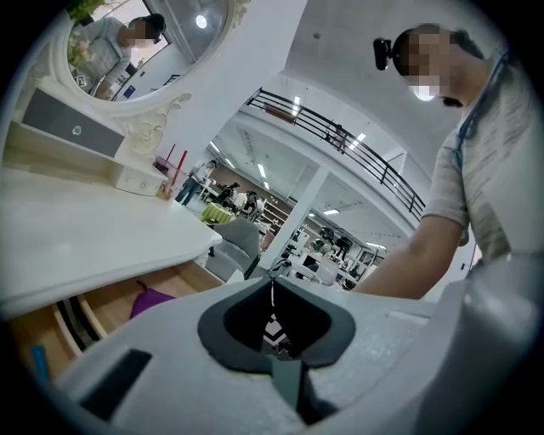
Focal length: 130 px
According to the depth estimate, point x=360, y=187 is eight feet from the camera.
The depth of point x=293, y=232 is eight feet.
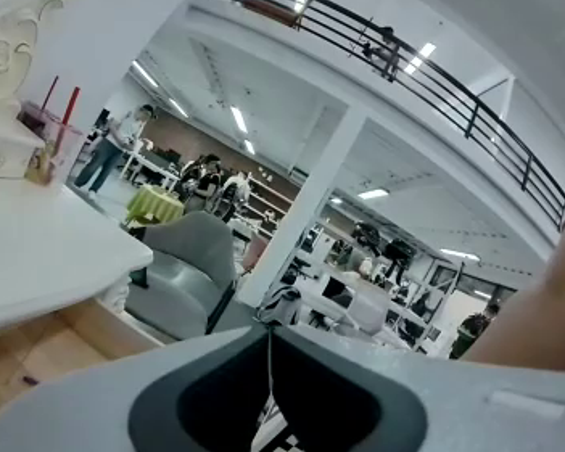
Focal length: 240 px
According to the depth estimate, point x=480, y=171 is eight feet from the camera.
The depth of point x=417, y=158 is nine feet.
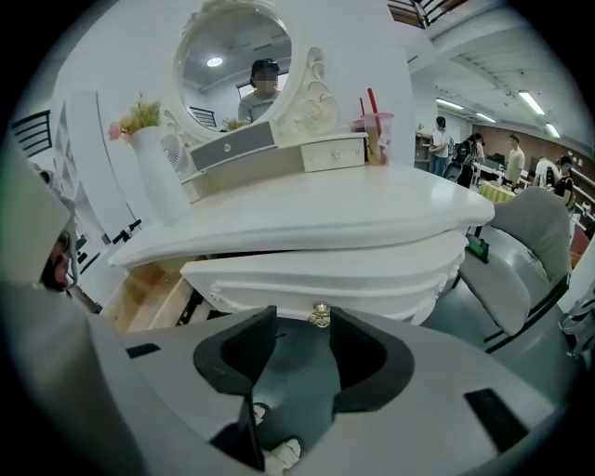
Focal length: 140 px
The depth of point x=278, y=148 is one foot.
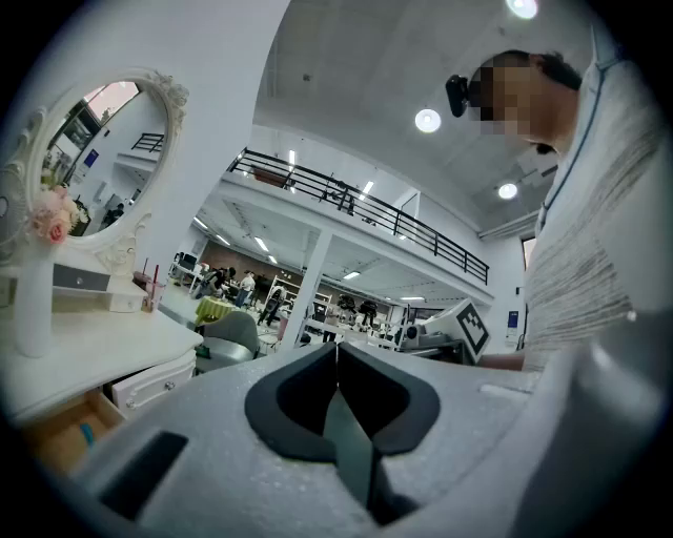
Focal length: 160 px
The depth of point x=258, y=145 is twelve feet.
